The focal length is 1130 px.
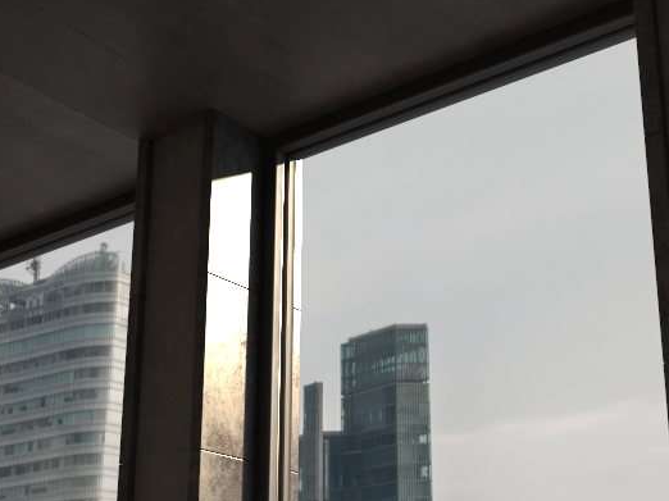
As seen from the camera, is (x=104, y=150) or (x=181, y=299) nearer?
(x=181, y=299)

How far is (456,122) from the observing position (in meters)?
3.68

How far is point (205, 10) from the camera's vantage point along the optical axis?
11.4ft

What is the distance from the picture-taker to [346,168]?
393 centimetres

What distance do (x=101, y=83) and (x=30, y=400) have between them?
59.1 inches

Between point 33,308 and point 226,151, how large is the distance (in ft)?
4.49

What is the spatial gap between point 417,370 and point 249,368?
0.64 m

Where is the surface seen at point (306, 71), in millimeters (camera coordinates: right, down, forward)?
(-89, -579, 3764)

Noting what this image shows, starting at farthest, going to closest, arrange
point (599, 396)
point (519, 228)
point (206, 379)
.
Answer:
point (206, 379)
point (519, 228)
point (599, 396)

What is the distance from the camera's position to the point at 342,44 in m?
3.62

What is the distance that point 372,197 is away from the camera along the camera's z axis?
381 cm

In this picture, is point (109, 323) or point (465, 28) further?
point (109, 323)

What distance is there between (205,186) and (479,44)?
1.03 meters

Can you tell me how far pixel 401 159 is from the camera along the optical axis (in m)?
3.78

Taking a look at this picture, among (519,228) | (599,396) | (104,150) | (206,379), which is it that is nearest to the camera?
(599,396)

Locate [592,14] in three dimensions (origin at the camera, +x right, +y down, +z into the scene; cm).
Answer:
(77, -69, 342)

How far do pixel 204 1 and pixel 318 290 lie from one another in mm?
1007

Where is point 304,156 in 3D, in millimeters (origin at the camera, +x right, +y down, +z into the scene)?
(-106, -328, 4075)

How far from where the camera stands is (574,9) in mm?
3435

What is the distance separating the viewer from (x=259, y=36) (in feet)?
11.8

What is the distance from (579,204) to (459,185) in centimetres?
44

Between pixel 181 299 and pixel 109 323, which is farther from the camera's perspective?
pixel 109 323

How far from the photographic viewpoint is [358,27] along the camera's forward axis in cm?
353
